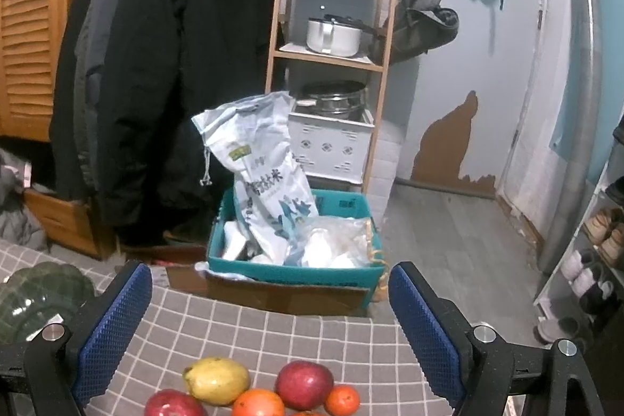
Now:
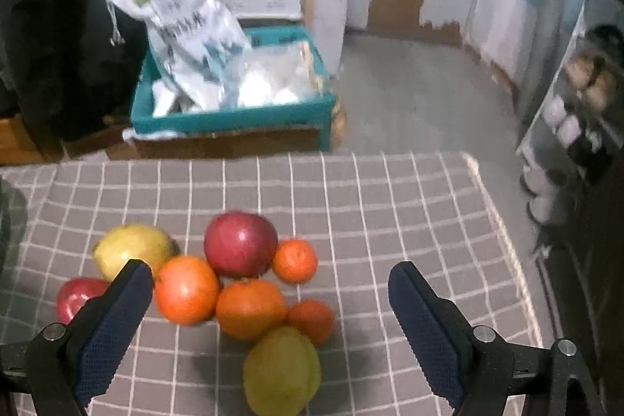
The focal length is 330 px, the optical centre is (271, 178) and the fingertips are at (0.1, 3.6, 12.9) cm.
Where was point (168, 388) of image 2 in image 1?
out of view
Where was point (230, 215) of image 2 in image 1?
[304, 366]
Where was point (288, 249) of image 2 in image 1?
[341, 392]
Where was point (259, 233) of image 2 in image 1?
[323, 381]
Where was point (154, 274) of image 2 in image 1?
[234, 398]
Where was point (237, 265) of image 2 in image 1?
[304, 402]
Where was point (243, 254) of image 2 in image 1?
[309, 394]
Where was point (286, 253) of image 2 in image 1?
[339, 395]
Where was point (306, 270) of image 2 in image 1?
[351, 408]
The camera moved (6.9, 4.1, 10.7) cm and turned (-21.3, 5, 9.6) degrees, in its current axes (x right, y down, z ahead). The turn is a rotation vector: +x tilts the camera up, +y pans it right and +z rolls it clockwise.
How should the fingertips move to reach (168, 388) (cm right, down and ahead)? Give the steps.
Same point in image 1: out of view, so can't triangulate
Estimated depth ~ 24.8 cm
Right of the camera ~ -9.5 cm
Down from the camera ~ 19.4 cm
Offset = (right, down, depth) - fingertips = (-9.5, 19.4, 24.8) - (0.1, 3.6, 12.9) = (-9.6, 15.8, 11.9) cm
Would the fingertips close on that exact spot? no
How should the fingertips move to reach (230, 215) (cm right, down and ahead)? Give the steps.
Same point in image 1: (304, 366)
Lens distortion: too large to triangulate
Estimated depth ~ 29.7 cm
Right of the camera ~ -3.7 cm
Down from the camera ~ 3.5 cm
Offset = (right, down, depth) - fingertips = (-3.7, 3.5, 29.7) - (0.1, 3.6, 12.9) = (-3.8, -0.1, 16.8) cm
Would the fingertips close on that exact spot? no
